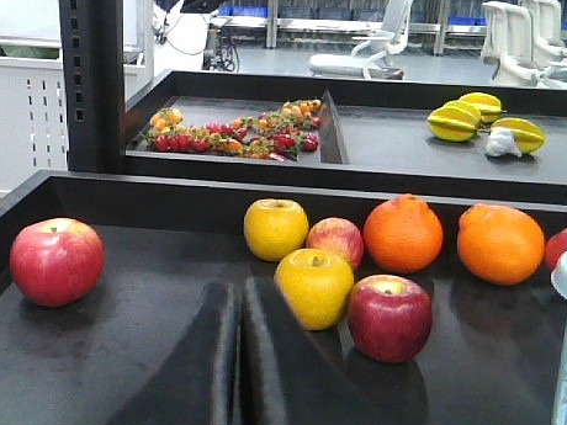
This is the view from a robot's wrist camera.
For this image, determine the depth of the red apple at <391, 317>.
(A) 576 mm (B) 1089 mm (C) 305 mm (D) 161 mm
(A) 576 mm
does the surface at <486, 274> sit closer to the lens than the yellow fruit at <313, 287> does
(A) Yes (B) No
(B) No
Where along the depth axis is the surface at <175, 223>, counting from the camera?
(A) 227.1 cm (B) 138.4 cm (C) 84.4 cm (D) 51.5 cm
(C) 84.4 cm
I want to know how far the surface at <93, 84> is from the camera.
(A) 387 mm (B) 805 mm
(B) 805 mm
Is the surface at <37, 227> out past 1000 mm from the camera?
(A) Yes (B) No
(B) No
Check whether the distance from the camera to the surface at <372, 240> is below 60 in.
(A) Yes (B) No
(A) Yes
